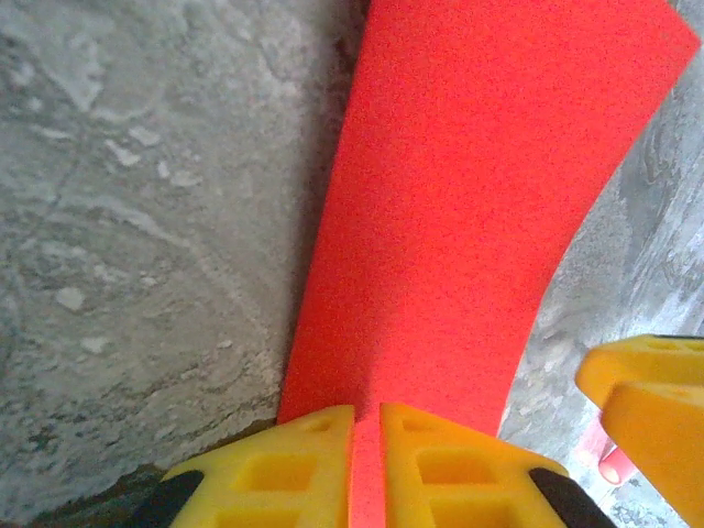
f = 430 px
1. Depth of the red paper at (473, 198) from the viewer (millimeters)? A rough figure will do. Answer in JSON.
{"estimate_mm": 88}
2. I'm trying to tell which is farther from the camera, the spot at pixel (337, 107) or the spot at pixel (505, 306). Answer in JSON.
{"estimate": "spot at pixel (505, 306)"}
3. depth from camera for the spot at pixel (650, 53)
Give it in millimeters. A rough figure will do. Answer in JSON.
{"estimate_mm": 110}
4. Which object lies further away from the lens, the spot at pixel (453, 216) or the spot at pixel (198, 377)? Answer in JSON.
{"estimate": "spot at pixel (453, 216)"}
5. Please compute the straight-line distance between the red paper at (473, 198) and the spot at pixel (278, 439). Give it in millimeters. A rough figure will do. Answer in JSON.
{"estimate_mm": 59}
